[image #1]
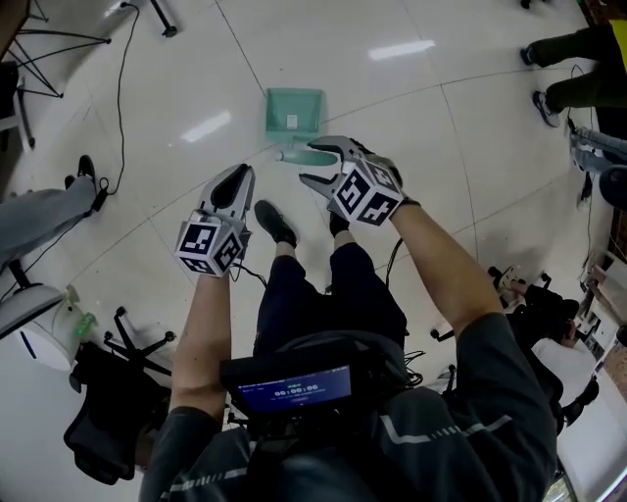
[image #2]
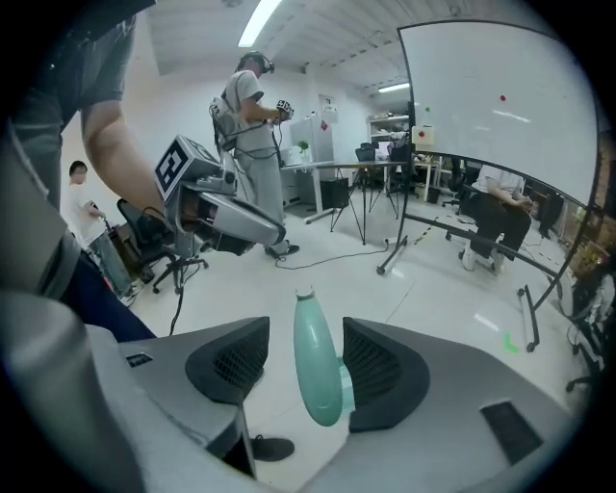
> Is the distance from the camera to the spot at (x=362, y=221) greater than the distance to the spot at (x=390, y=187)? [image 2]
No
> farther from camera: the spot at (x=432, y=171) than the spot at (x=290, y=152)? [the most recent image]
Yes
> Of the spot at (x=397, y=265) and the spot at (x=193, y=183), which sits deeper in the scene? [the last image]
spot at (x=397, y=265)
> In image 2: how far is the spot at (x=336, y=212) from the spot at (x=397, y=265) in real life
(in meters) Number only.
1.48
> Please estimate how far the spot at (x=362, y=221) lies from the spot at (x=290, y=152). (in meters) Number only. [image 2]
1.48
